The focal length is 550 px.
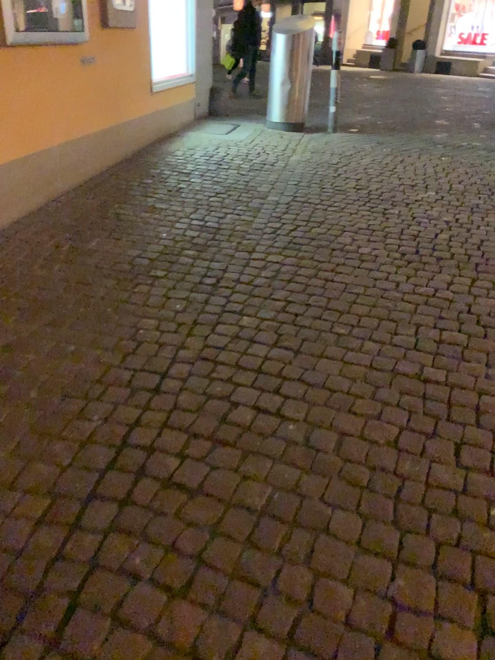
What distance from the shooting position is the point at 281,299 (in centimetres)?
280

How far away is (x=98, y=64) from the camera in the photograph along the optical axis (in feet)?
14.3

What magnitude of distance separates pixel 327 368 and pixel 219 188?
2685 mm

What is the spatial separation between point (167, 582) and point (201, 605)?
11cm

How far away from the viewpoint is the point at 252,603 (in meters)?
1.34

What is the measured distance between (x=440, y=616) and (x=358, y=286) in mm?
1862

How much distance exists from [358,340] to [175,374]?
32.5 inches

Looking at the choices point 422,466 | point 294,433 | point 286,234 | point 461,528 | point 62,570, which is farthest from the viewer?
point 286,234

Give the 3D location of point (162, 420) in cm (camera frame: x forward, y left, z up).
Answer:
(196, 30, -35)

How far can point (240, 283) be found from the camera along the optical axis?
2.96 m

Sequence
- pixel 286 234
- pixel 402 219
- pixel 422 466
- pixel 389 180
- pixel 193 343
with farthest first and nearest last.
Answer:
pixel 389 180, pixel 402 219, pixel 286 234, pixel 193 343, pixel 422 466

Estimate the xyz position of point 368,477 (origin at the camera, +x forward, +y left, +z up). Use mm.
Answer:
(1707, -382, -482)

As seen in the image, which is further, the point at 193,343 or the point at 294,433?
the point at 193,343

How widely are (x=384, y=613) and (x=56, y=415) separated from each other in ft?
4.11

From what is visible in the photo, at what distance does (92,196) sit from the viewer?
4098 mm

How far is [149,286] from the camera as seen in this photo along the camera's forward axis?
2.89 meters

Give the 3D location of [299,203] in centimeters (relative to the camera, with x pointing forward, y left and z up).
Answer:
(425, -41, 93)

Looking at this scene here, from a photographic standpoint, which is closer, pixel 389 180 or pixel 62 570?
pixel 62 570

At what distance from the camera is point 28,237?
133 inches

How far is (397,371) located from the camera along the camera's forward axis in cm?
222

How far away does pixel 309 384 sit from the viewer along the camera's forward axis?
7.04ft

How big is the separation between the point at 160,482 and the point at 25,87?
2.90 meters

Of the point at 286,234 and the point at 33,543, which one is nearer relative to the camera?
the point at 33,543
